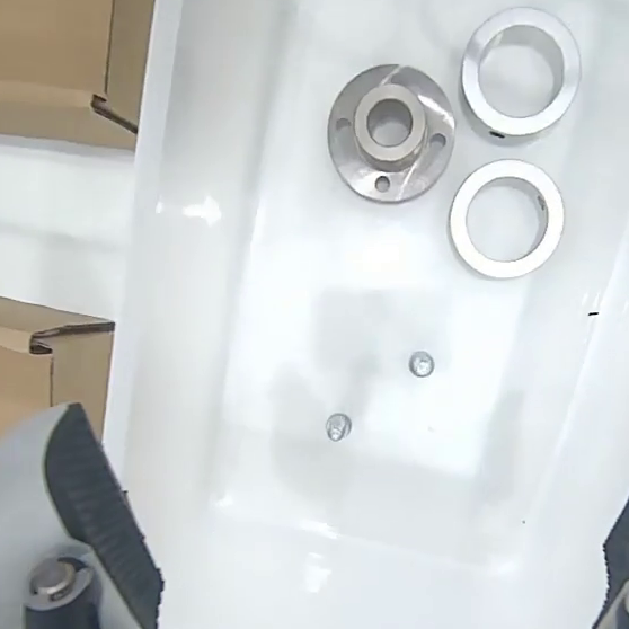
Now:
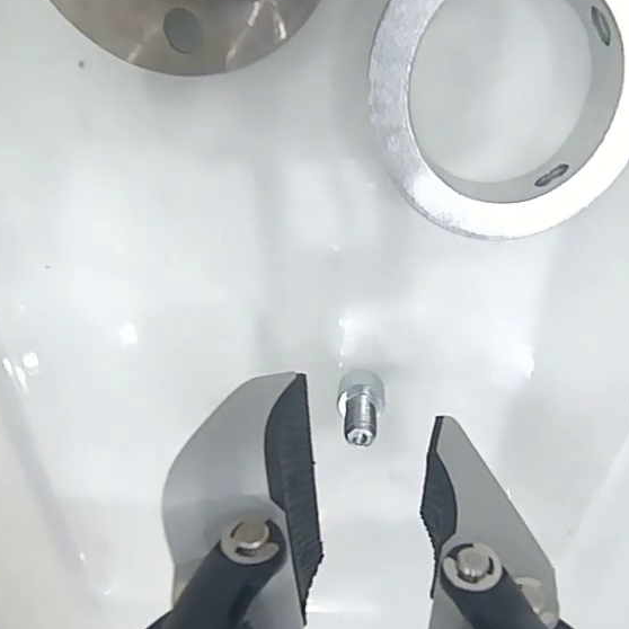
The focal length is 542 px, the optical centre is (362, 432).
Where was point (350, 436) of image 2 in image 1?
[415, 371]
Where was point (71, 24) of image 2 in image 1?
[332, 178]
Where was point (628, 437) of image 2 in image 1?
[568, 415]
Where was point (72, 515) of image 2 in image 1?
[226, 436]
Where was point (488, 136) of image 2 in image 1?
[495, 243]
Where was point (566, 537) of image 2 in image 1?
[535, 492]
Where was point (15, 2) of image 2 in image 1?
[312, 166]
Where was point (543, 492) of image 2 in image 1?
[520, 452]
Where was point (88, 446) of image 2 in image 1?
[257, 385]
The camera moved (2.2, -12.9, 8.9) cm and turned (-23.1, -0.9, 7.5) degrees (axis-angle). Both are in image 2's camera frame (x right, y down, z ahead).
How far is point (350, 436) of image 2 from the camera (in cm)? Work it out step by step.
Match in image 1: (415, 371)
Lens distortion: small
Corrected for the turn = (415, 371) rotated by (23.1, 0.9, -7.5) degrees = (406, 117)
Disparity in y = 117 - 436 = -319 px
Pixels from centre = 117 - 432 = -315 px
Depth = (focal length * move down - pixels from centre * move ahead) / disparity = (542 * (-12.9) - (-315) * 8.9) / (-319) = (-6991.8 - (-2803.5)) / (-319) = -4188.3 / (-319) = 13.1 cm
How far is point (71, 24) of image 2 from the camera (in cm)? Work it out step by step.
Match in image 1: (332, 178)
Lens distortion: too large to triangulate
Depth by eye ~ 9.7 cm
